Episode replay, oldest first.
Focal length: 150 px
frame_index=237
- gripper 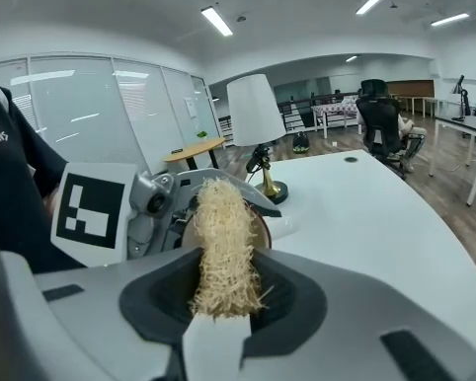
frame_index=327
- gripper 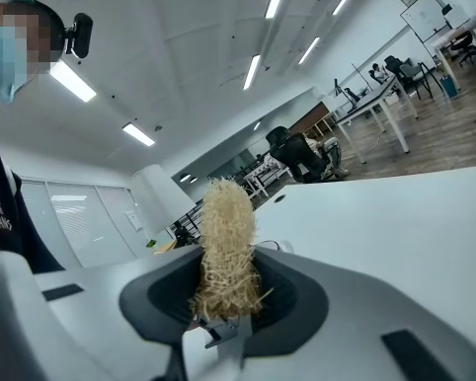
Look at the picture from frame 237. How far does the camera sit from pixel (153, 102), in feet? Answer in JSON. {"answer_ft": 6.6}
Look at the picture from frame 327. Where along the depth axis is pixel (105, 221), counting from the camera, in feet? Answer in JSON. {"answer_ft": 6.8}
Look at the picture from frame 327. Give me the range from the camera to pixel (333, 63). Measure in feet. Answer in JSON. {"answer_ft": 12.8}
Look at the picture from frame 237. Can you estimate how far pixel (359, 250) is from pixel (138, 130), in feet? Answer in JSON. {"answer_ft": 8.1}
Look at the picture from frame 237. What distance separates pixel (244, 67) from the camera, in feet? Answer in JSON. {"answer_ft": 11.9}
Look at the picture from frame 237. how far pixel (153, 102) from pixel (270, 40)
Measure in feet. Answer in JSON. {"answer_ft": 12.5}
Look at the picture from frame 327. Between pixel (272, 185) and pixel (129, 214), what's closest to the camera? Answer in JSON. {"answer": "pixel (129, 214)"}
